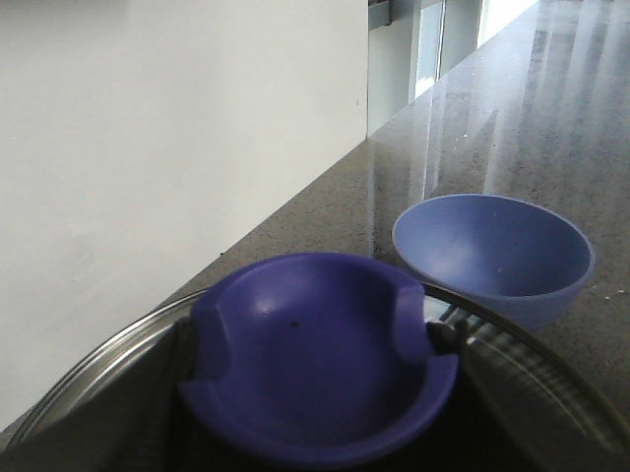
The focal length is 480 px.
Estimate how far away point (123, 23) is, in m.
0.33
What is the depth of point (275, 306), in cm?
12.8
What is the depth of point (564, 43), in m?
1.22
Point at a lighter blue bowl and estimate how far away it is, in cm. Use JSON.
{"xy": [502, 251], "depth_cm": 44.2}
